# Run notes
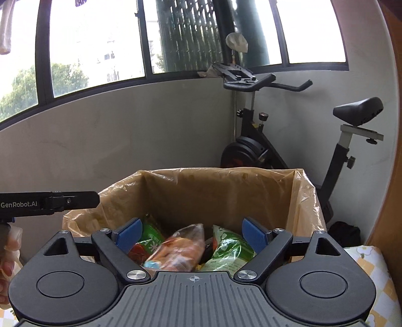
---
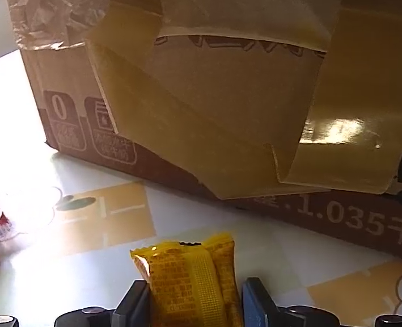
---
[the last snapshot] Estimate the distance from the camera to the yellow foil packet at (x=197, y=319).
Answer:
Looking through the camera, the yellow foil packet at (x=197, y=319) is about 12.5 centimetres away.
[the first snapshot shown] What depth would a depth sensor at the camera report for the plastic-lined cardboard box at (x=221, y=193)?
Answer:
From the lens, the plastic-lined cardboard box at (x=221, y=193) is about 31.6 centimetres away.
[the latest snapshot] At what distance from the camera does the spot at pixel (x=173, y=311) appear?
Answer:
From where the picture was taken, the spot at pixel (x=173, y=311) is about 12.6 centimetres away.
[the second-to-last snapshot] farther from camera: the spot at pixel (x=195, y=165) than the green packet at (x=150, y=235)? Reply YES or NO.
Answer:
YES
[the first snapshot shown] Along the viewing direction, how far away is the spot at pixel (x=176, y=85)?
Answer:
The camera sees the spot at pixel (x=176, y=85) at a depth of 114.7 centimetres.
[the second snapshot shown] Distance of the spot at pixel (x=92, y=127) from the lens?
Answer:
The spot at pixel (x=92, y=127) has a depth from the camera of 26.5 centimetres.
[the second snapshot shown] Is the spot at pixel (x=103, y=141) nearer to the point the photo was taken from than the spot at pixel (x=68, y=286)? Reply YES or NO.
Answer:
NO
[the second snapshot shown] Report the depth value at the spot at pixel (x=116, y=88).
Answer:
The camera is separated from the spot at pixel (x=116, y=88) by 14.8 centimetres.
